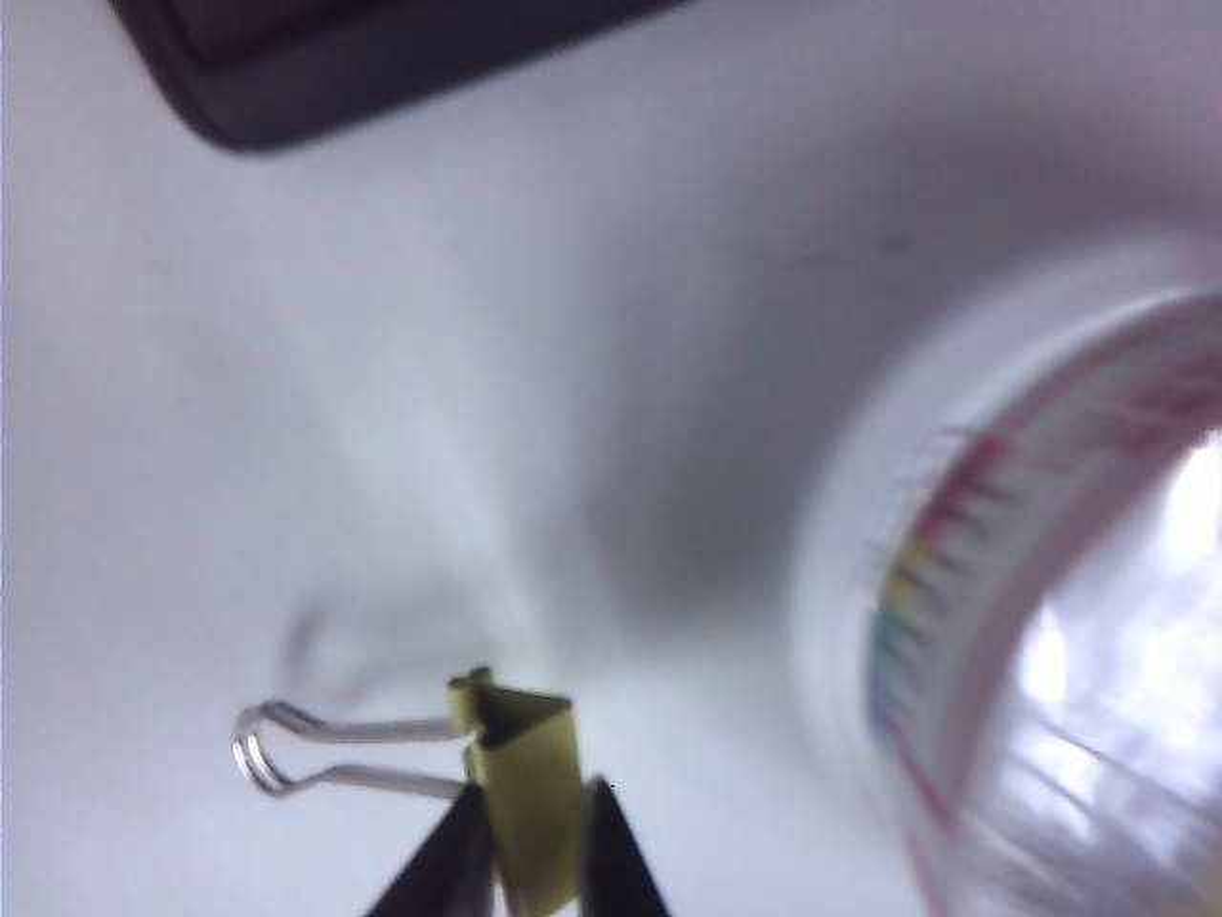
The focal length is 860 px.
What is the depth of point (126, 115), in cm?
10.6
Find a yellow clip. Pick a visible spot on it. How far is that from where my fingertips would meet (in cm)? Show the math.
Where the fingertips would meet: at (542, 808), depth ≈ 9.5 cm
Yellow clip: at (524, 765), depth ≈ 9.0 cm
Ahead = object depth − fingertip depth = 9.0 − 9.5 = -0.5 cm
Right of the fingertips ≈ -0.1 cm
Down from the fingertips ≈ -0.6 cm
Total distance = √(ahead² + right² + down²) = √((-0.5)² + (-0.1)² + (-0.6)²) = 0.8 cm
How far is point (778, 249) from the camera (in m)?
0.11
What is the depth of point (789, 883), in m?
0.13
